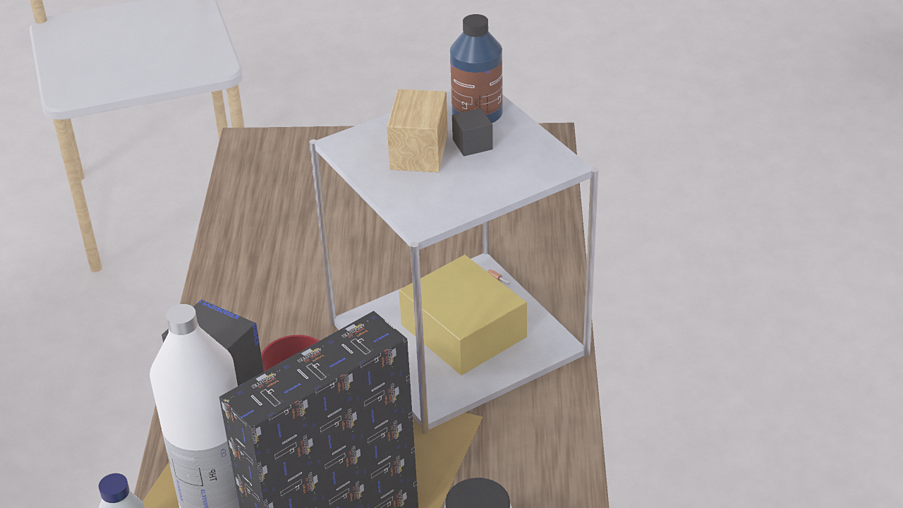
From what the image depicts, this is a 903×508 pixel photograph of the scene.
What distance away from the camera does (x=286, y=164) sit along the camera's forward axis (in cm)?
218.4

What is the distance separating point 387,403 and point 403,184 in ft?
0.911

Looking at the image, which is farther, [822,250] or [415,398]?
[822,250]

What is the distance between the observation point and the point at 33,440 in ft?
9.697

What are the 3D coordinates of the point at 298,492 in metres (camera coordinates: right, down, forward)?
(-0.157, 0.245, 1.472)

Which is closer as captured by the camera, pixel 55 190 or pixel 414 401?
pixel 414 401

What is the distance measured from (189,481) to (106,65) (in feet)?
6.047

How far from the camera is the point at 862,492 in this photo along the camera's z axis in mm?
2787

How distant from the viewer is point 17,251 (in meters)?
3.436

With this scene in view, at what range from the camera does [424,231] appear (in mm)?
1576

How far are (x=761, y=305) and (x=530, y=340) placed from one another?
148.3cm

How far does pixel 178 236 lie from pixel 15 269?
387 millimetres

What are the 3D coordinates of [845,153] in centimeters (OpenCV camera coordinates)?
(100.4, -25.6, 364.7)

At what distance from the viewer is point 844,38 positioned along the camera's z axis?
407.3 cm

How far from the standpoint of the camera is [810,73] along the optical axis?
12.917 feet

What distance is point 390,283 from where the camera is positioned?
6.441 feet

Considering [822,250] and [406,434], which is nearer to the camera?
[406,434]
